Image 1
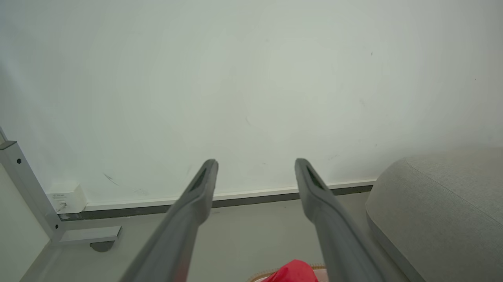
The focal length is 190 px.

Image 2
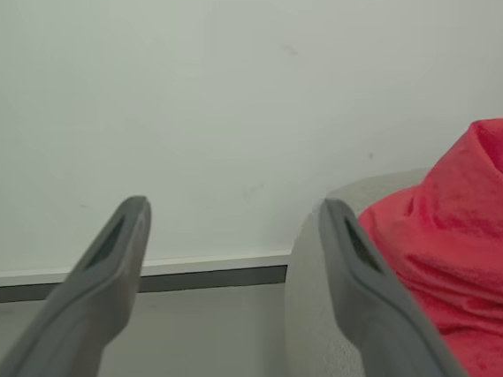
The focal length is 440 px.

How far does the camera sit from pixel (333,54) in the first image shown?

59.9 centimetres

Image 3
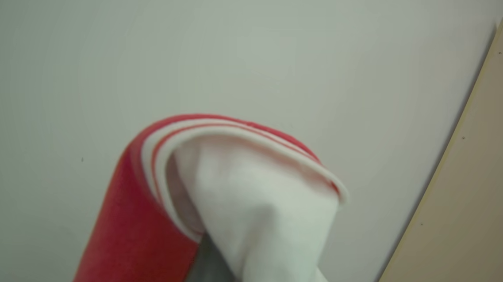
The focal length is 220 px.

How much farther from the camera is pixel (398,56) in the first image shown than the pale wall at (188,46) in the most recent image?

26.9 centimetres

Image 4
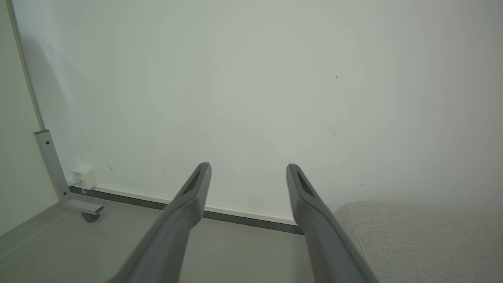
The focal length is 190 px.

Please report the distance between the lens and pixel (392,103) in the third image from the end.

67.9 centimetres

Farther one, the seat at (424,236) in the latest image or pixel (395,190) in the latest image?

pixel (395,190) in the latest image

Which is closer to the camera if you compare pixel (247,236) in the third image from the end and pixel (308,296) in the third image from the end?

pixel (308,296) in the third image from the end

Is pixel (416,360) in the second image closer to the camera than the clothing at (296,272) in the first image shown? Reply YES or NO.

YES

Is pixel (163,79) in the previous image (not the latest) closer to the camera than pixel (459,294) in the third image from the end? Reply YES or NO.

NO

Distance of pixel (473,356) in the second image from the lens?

25.0 centimetres

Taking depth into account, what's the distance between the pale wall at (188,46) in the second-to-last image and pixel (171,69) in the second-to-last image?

4.9 centimetres

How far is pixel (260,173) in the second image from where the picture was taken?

72.8 centimetres

